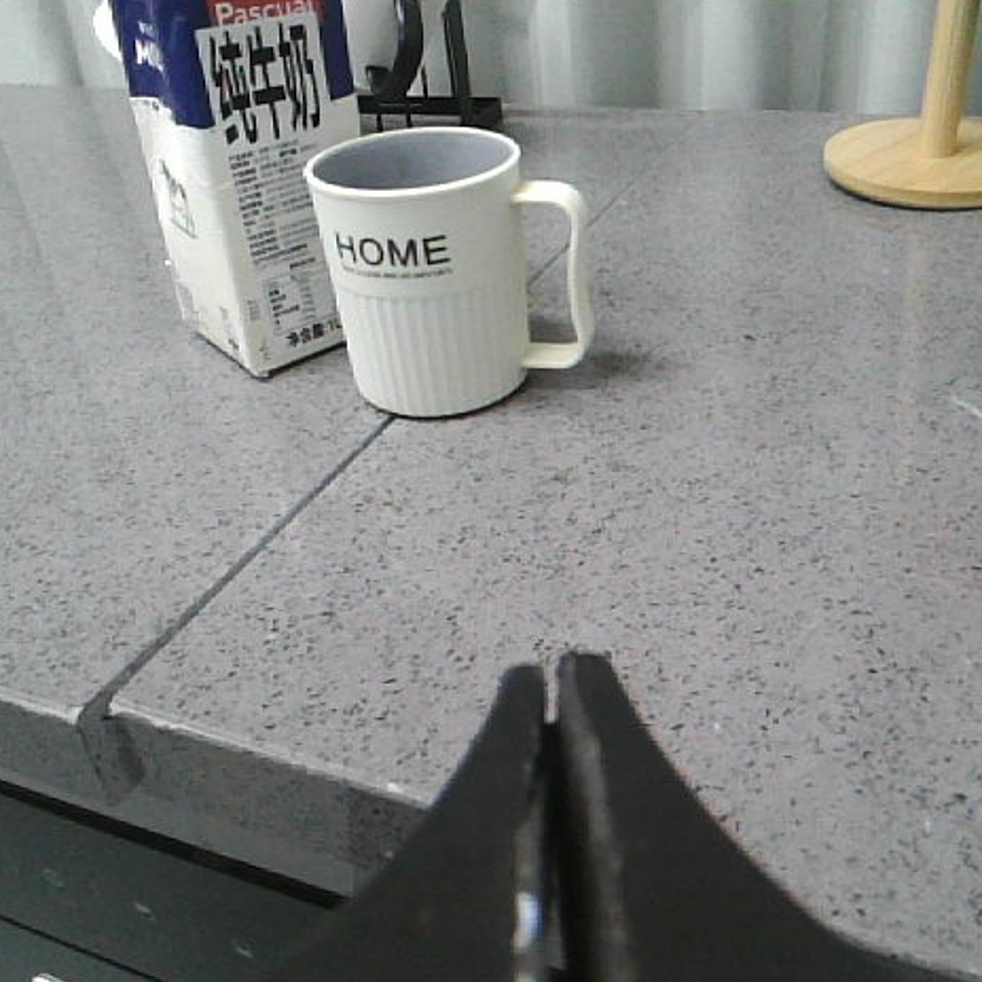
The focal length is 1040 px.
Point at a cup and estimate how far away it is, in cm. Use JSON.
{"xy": [417, 204], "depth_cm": 36.9}
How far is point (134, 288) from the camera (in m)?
0.56
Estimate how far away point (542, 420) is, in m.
0.42
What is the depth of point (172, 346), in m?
0.50
